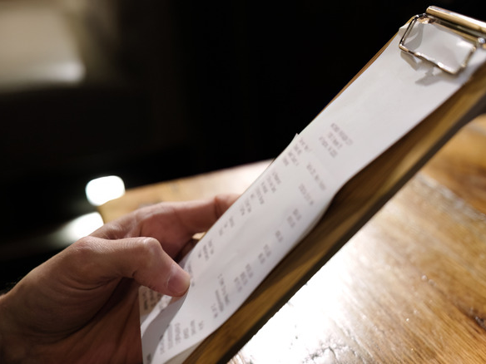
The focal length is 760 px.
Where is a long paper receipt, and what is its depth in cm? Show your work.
Position in the image: (292, 196)
Opposite edges: (142, 351), (439, 34)
Apparent size = √((439 - 142)² + (351 - 34)²) = 434 px
True size ≈ 20.2 cm
Depth = focal length × true size / apparent size = 760 × 20.2 / 434 = 35.4 cm
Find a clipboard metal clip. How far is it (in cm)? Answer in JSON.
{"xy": [458, 27], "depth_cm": 34.0}
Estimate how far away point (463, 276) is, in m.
0.442
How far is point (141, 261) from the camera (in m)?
0.379
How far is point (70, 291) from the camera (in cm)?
39.5
